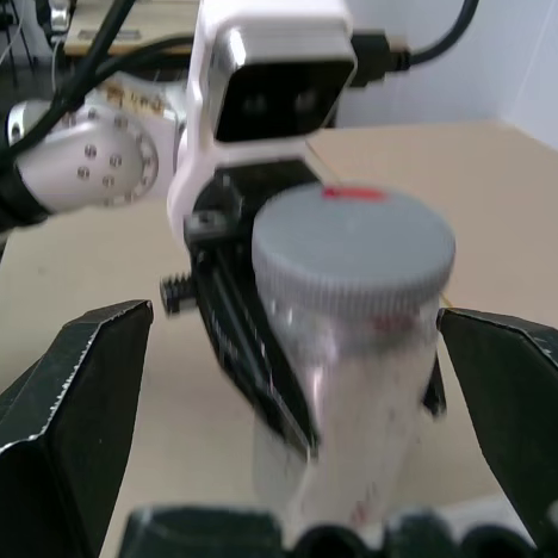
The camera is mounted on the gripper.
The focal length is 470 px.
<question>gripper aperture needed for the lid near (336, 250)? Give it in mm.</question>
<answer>About 45 millimetres</answer>
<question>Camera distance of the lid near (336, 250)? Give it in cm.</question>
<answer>About 10.4 centimetres</answer>
